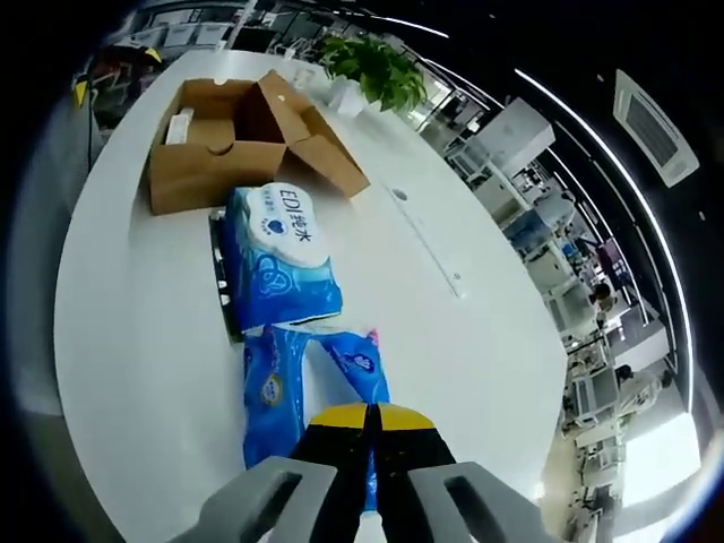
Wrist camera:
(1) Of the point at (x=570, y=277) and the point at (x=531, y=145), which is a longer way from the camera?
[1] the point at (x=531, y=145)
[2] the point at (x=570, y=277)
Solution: [1]
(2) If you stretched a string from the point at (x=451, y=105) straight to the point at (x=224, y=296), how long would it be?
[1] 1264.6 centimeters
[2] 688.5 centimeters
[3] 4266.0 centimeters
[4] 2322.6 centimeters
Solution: [2]
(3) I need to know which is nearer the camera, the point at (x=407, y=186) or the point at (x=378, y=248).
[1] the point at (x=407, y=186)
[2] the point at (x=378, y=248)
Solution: [2]
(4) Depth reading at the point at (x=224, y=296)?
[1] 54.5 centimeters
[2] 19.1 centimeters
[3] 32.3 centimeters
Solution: [2]
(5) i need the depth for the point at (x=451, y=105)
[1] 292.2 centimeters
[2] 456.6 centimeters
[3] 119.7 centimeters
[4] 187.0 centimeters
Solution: [2]
